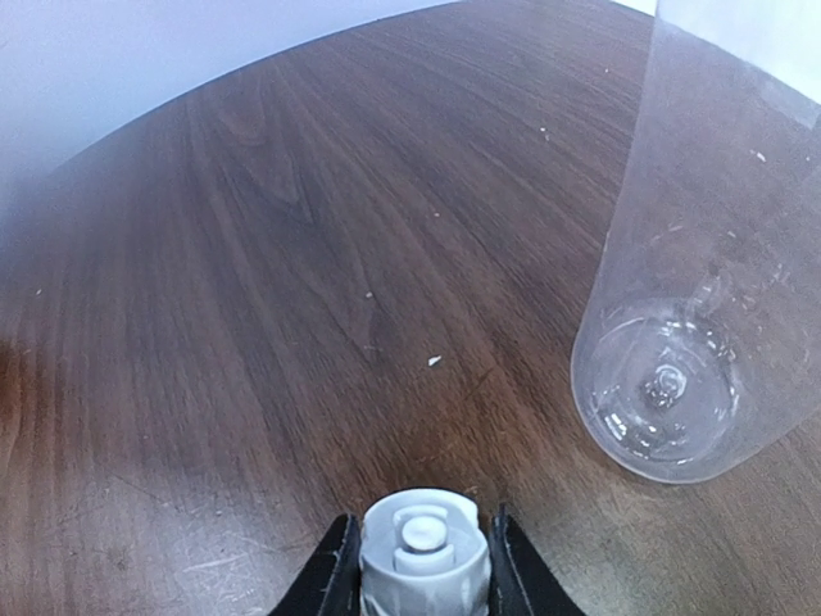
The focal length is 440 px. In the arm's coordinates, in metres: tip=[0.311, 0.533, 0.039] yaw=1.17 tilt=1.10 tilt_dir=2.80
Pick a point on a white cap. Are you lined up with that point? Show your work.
White cap: pixel (423, 555)
Spot straight below the gripper: (423, 538)
Offset right in the image ≈ 0.001 m
Offset up in the image ≈ -0.005 m
Image right, in the arm's axes = (cos(yaw), sin(yaw)) = (cos(1.17), sin(1.17)) = (0.390, 0.921)
Image up, in the arm's axes = (-sin(yaw), cos(yaw)) = (-0.921, 0.390)
Move = offset right · image right + offset up · image up = 0.001 · (0.390, 0.921) + (-0.005) · (-0.921, 0.390) = (0.005, -0.001) m
Target = tip + move = (0.311, 0.533) + (0.005, -0.001) = (0.316, 0.532) m
Length of the move = √(0.005² + (-0.001)²) = 0.005 m
Lined up (within 0.02 m)? 0.005 < 0.02, so yes
